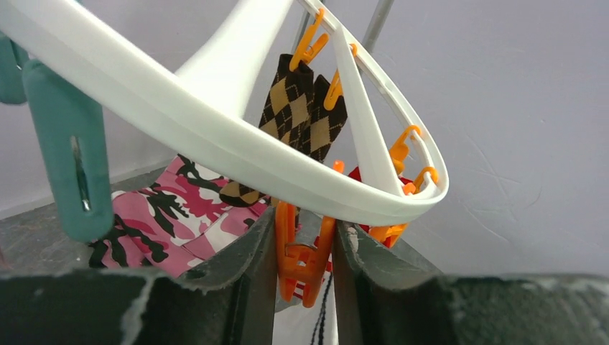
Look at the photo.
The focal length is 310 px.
Counting only the direction the gripper points, the orange clothespin at 303,49 is ahead of the jaw tips by 25.7cm.
Measured left/right from the fingertips, the orange clothespin at 303,49 sits 0.3cm to the left.
